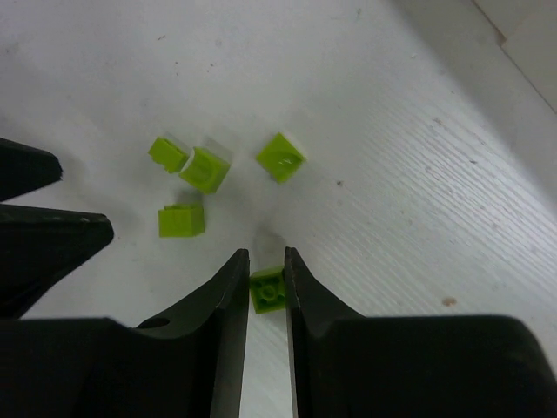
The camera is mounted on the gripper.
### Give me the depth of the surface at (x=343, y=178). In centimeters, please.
15.5 centimeters.

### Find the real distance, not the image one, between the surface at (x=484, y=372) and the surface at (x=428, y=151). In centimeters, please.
13.2 centimeters.

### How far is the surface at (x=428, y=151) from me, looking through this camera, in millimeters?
147 millimeters.

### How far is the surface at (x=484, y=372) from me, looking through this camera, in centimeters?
3.0 centimeters.

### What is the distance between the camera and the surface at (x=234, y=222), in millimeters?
166 millimeters.

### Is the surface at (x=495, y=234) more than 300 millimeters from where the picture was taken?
No.

